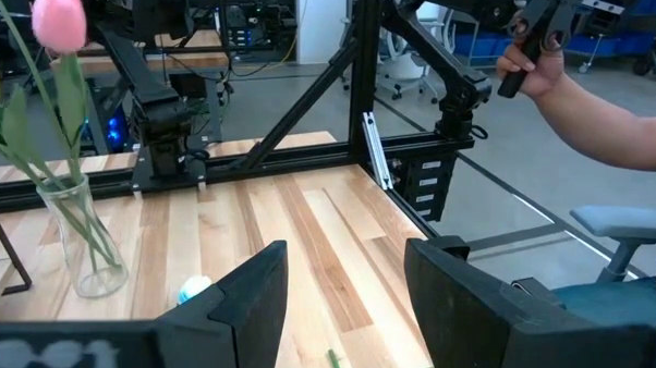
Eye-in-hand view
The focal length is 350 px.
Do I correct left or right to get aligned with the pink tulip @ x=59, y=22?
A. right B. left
B
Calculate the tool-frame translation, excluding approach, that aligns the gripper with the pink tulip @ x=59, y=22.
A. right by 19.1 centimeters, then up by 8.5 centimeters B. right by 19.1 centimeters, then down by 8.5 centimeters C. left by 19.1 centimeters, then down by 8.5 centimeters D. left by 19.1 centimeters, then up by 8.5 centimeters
D
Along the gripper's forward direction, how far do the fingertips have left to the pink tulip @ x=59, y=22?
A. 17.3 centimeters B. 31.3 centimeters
A
